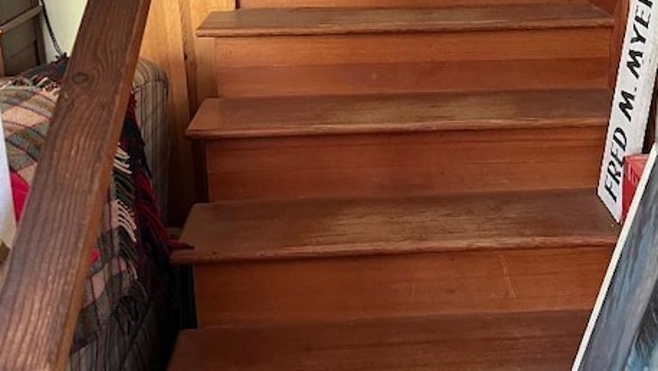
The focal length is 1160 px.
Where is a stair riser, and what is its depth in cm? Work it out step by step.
Pixel: (398, 284)
Edge pixels: (197, 295), (602, 275)
Span in the image = √((602 - 197)² + (295 - 275)²) = 405 px
Real span ≈ 87.1 cm
Distance = focal length · real span / span in the image = 1160 · 87.1 / 405 = 249.5 cm
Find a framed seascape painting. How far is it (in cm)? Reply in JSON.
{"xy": [655, 367], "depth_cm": 190.0}
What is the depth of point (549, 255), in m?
2.478
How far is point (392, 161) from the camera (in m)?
2.642
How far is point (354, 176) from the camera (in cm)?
265.0
